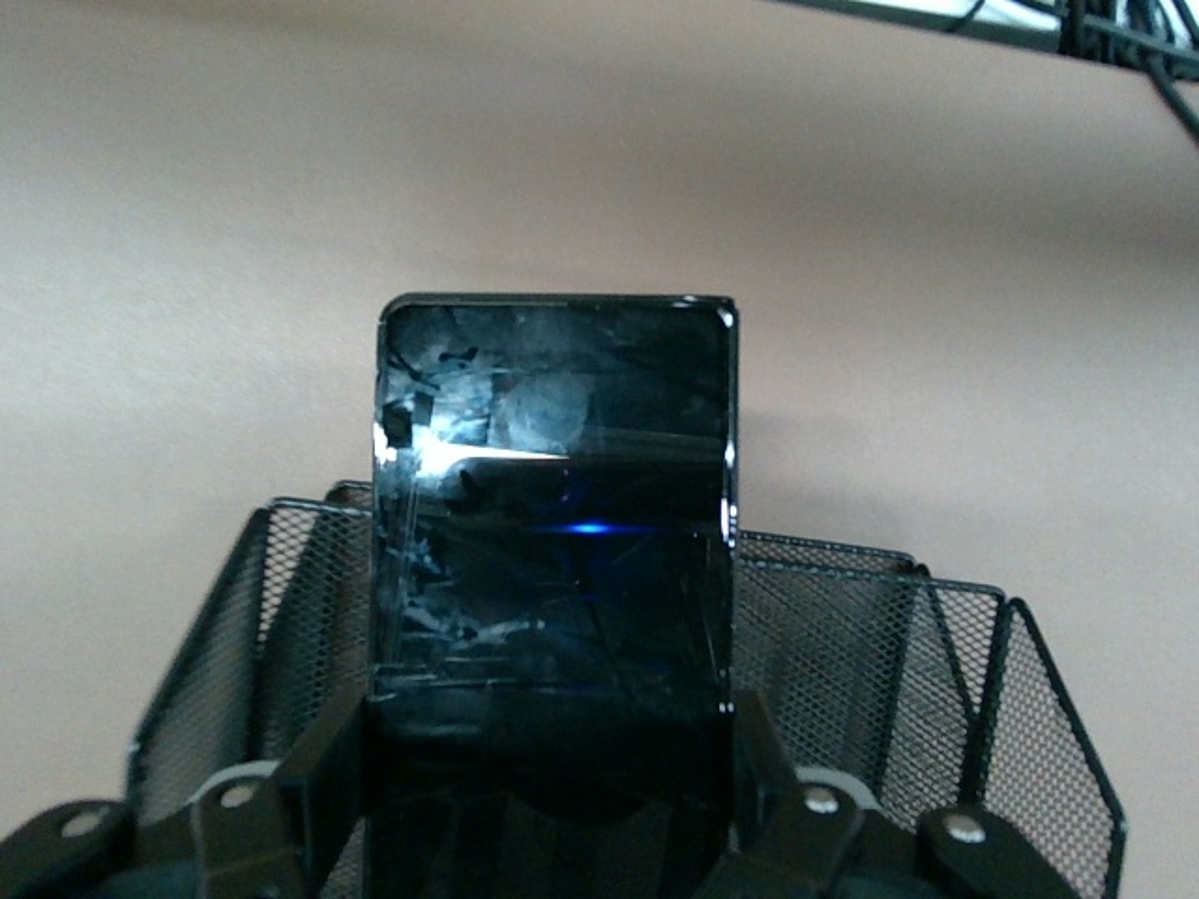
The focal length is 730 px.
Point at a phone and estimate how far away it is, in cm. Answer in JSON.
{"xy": [555, 431], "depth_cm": 14.5}
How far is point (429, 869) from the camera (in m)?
0.145
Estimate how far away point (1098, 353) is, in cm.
31.7
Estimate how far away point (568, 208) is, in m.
0.292
